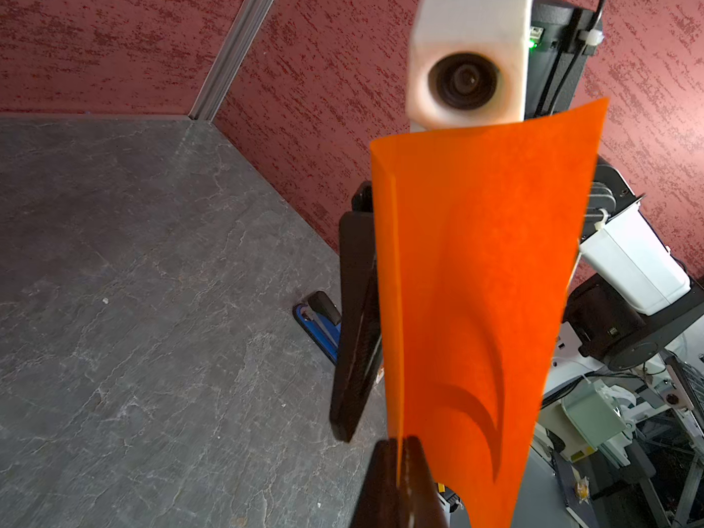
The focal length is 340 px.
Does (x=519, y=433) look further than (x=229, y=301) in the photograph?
No

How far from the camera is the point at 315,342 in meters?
0.61

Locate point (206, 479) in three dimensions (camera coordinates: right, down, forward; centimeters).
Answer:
(-15.3, 21.6, 39.1)

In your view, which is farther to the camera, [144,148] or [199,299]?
[144,148]

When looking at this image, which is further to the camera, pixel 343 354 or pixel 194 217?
pixel 194 217

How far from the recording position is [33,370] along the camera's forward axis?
0.37m

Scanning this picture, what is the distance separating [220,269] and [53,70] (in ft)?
1.15

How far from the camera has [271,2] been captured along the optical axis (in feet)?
2.37

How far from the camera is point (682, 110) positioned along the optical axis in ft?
1.72

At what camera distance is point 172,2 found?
0.61m

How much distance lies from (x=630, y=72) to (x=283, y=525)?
32.92 inches

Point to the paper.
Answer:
(472, 285)

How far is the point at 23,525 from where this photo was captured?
0.30 meters

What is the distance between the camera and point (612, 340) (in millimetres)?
355

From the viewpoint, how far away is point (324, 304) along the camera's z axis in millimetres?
596

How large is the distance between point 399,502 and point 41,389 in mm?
420

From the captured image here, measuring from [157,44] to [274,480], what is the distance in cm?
69.0

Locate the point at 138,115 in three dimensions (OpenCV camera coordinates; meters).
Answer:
(-0.395, -0.263, 0.698)
